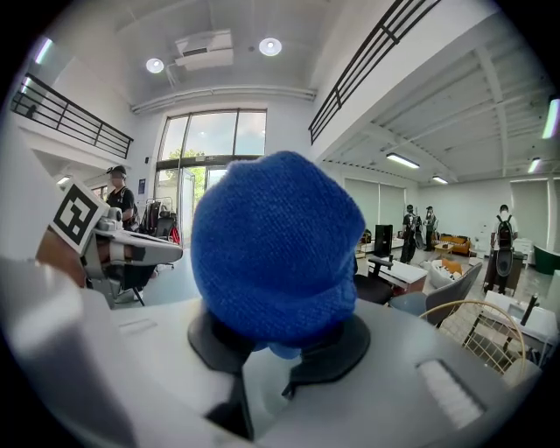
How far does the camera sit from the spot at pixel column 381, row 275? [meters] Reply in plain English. The estimated depth of the spot at pixel column 381, row 275 from the camera is 1.18 metres.
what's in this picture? A fisheye view of a bright, high-ceilinged room with a fuzzy blue item up close at the dark gripper tips, and people, chairs and tables in the background.
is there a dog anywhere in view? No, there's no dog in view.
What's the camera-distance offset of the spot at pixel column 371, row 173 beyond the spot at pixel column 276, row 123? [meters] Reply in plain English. The spot at pixel column 371, row 173 is farther from the camera than the spot at pixel column 276, row 123 by 0.51 metres.
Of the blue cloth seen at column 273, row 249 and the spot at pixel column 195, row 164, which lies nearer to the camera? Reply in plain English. Comparing the blue cloth seen at column 273, row 249 and the spot at pixel column 195, row 164, the smaller distance from the camera belongs to the blue cloth seen at column 273, row 249.
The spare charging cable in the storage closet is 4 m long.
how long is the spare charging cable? 4 m
